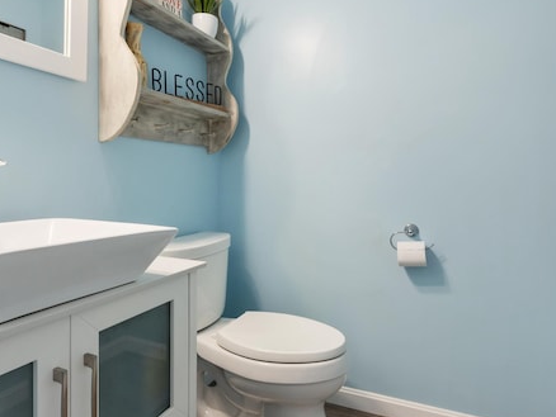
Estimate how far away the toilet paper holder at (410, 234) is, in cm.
170.0
